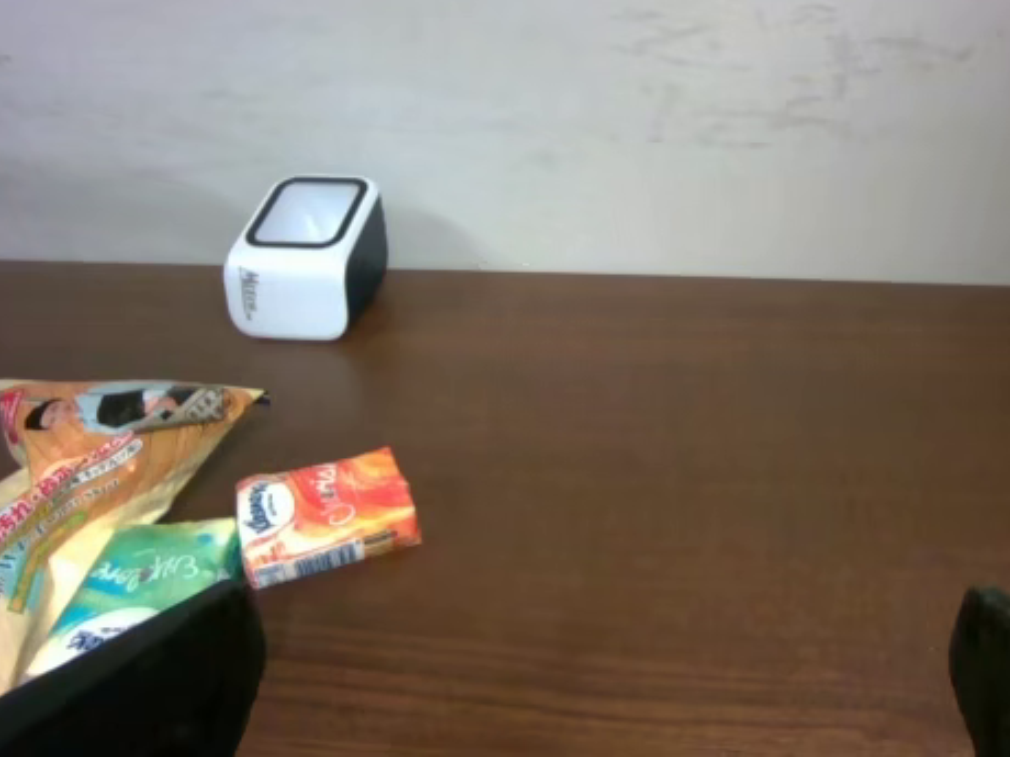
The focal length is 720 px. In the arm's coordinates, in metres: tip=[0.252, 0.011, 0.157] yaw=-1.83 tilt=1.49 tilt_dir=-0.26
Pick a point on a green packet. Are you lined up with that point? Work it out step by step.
Green packet: at (163, 560)
Spot straight below the gripper: below the picture
Offset right in the picture ~ -0.183 m
Offset up in the picture ~ 0.146 m
Picture right, in the arm's axes = (cos(yaw), sin(yaw)) = (cos(-1.83), sin(-1.83)) = (-0.256, -0.967)
Picture up, in the arm's axes = (-sin(yaw), cos(yaw)) = (0.967, -0.256)
Move = offset right * picture right + offset up * picture up = -0.183 * (-0.256, -0.967) + 0.146 * (0.967, -0.256) = (0.188, 0.140) m
Target = tip + move = (0.252, 0.011) + (0.188, 0.140) = (0.440, 0.151) m
Distance to move = sqrt(0.188**2 + 0.140**2) = 0.234 m
Lined up (within 0.02 m)? 0.234 >= 0.02, so no
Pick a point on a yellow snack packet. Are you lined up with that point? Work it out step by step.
Yellow snack packet: at (110, 442)
Spot straight below the gripper: below the picture
Offset right in the picture ~ -0.227 m
Offset up in the picture ~ 0.196 m
Picture right, in the arm's axes = (cos(yaw), sin(yaw)) = (cos(-1.83), sin(-1.83)) = (-0.256, -0.967)
Picture up, in the arm's axes = (-sin(yaw), cos(yaw)) = (0.967, -0.256)
Move = offset right * picture right + offset up * picture up = -0.227 * (-0.256, -0.967) + 0.196 * (0.967, -0.256) = (0.248, 0.169) m
Target = tip + move = (0.252, 0.011) + (0.248, 0.169) = (0.500, 0.180) m
Distance to move = sqrt(0.248**2 + 0.169**2) = 0.300 m
Lined up (within 0.02 m)? 0.300 >= 0.02, so no
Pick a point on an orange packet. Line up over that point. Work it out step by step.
Orange packet: at (330, 512)
Spot straight below the gripper: below the picture
Offset right in the picture ~ -0.126 m
Offset up in the picture ~ 0.182 m
Picture right, in the arm's axes = (cos(yaw), sin(yaw)) = (cos(-1.83), sin(-1.83)) = (-0.256, -0.967)
Picture up, in the arm's axes = (-sin(yaw), cos(yaw)) = (0.967, -0.256)
Move = offset right * picture right + offset up * picture up = -0.126 * (-0.256, -0.967) + 0.182 * (0.967, -0.256) = (0.208, 0.075) m
Target = tip + move = (0.252, 0.011) + (0.208, 0.075) = (0.460, 0.086) m
Distance to move = sqrt(0.208**2 + 0.075**2) = 0.221 m
Lined up before moving (within 0.02 m)? 0.221 >= 0.02, so no
